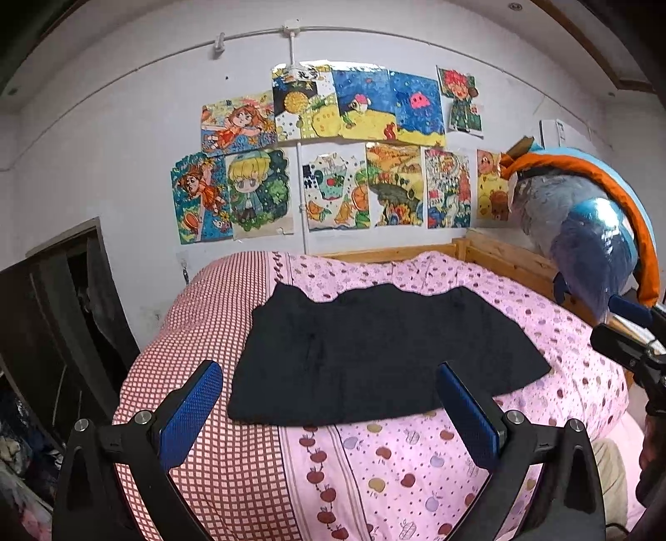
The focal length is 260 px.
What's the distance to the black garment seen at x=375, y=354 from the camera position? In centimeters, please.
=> 32.0
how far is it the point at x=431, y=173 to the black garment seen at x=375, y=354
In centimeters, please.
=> 98.6
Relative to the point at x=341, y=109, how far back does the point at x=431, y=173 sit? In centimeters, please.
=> 15.2
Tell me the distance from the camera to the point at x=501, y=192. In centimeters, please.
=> 107.4
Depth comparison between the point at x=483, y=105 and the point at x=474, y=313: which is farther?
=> point at x=483, y=105
